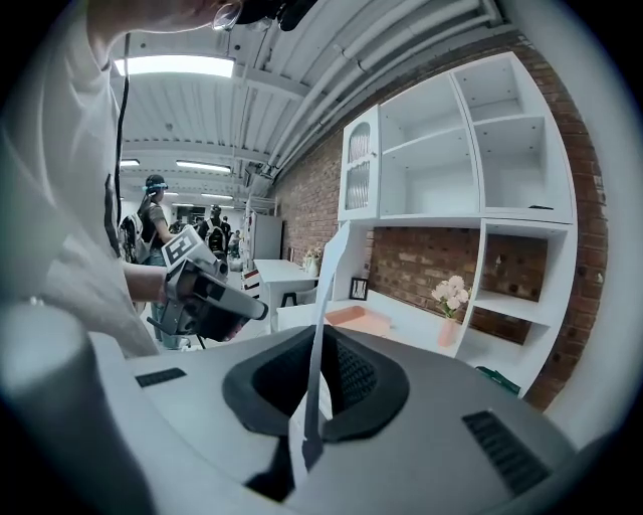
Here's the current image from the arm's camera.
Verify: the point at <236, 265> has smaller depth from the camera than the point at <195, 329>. No
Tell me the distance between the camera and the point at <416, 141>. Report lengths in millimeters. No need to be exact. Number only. 477
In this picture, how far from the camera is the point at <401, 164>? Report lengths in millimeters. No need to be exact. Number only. 687
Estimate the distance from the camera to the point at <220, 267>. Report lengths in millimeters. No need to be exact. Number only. 242
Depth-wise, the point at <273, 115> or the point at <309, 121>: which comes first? point at <309, 121>
